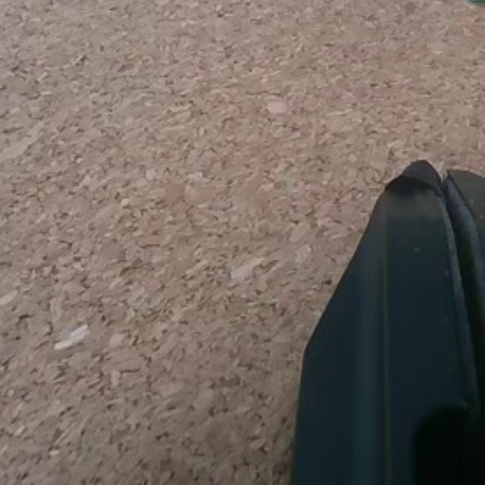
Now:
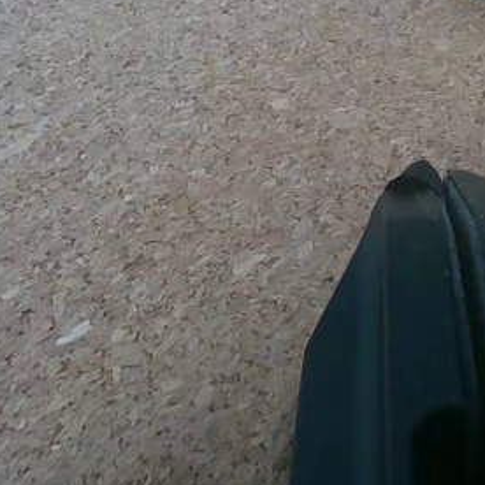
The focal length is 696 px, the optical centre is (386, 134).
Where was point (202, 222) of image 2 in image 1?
[200, 226]
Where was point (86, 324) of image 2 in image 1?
[84, 328]
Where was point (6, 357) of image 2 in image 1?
[3, 362]
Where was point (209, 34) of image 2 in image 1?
[205, 38]
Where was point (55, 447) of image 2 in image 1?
[54, 452]
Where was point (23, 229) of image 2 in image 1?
[20, 233]
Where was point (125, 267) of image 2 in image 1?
[123, 272]
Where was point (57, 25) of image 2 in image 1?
[51, 29]
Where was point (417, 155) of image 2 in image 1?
[414, 158]
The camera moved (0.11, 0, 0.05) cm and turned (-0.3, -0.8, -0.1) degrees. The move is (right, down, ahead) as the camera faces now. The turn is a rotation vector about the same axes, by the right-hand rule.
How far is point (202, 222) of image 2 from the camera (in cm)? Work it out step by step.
In image 1: (200, 226)
Lens distortion: small
With the camera's turn undone = (200, 226) rotated by (0.3, 0.8, 0.1) degrees = (210, 222)
Disparity in x = 210 - 202 = 8 px, too small to triangulate
Depth ≈ 11.0 cm
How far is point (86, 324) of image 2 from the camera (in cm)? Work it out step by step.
In image 1: (84, 328)
Lens distortion: small
With the camera's turn undone = (84, 328) rotated by (0.3, 0.8, 0.1) degrees = (96, 322)
Disparity in x = 96 - 86 = 10 px
Pixels from centre = 96 - 386 = -290 px
Depth = (focal length × move right - pixels from centre × move ahead) / disparity = (696 × 0.11 - (-290) × 0.05) / 10 = (76.56 - (-14.5)) / 10 = 91.06 / 10 = 9.1 cm
